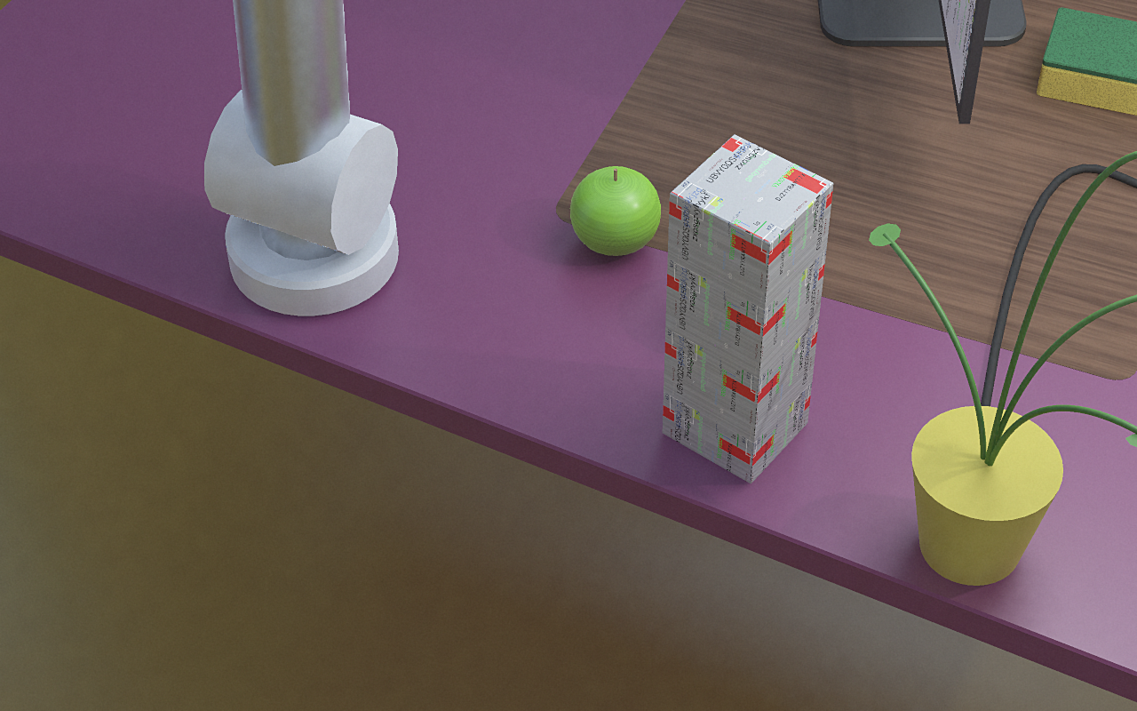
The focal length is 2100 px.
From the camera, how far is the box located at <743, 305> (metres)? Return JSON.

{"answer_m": 1.30}

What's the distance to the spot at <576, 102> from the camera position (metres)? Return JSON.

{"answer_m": 1.69}

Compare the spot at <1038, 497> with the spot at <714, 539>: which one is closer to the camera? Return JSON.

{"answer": "spot at <1038, 497>"}

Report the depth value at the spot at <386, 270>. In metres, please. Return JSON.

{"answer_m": 1.54}

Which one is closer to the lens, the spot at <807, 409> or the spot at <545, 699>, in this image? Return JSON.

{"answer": "spot at <807, 409>"}

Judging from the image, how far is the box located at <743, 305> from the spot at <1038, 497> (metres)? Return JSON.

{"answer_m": 0.22}

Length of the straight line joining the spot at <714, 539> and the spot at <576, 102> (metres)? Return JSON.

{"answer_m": 0.66}

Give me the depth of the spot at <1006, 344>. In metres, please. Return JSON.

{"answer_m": 1.50}

